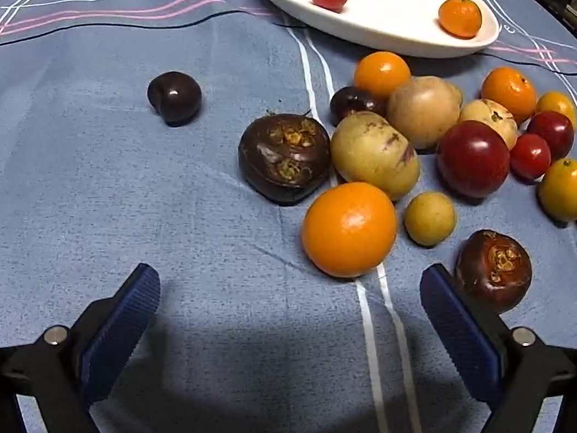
> When the wrist drifts right in the image from above the red tomato at [528, 157], is it going away from or toward the tangerine at [350, 225]?
Away from.
> If the tangerine at [350, 225] tows the red tomato at [528, 157] behind it, which way is the pair heading in the image, left or right?
Left.
> To focus on the tangerine at [350, 225] instead of the red tomato at [528, 157], should a photographer set the lens nearer or farther?
Nearer.
